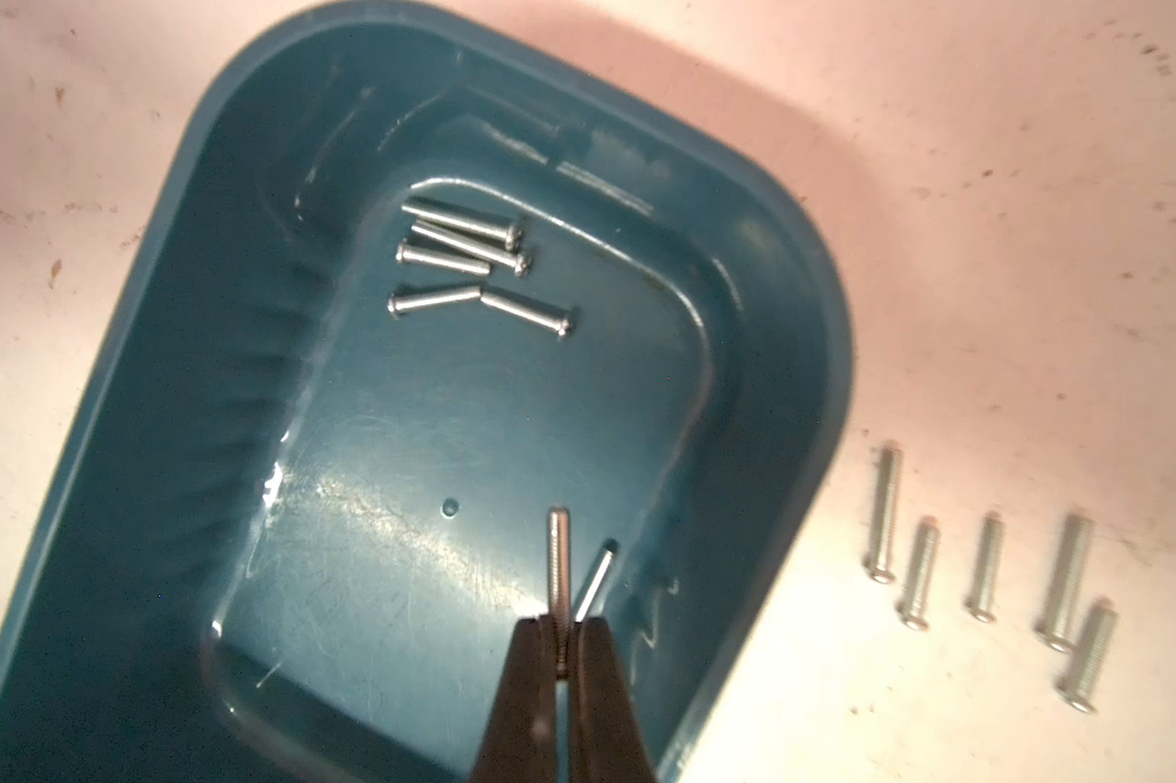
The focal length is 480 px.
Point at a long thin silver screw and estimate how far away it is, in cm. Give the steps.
Position in the image: (1077, 684)
Endpoints: (1074, 706), (1099, 599)
Apparent size = √((1099 − 1074)² + (706 − 599)²) = 110 px
Physical size ≈ 3.7 cm
Depth = focal length × physical size ÷ apparent size = 480 × 3.7 ÷ 110 = 16.1 cm
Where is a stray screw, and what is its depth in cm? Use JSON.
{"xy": [888, 469], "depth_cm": 16.6}
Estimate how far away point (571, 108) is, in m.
0.112
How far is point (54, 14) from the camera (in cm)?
17.8
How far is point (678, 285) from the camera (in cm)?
16.7
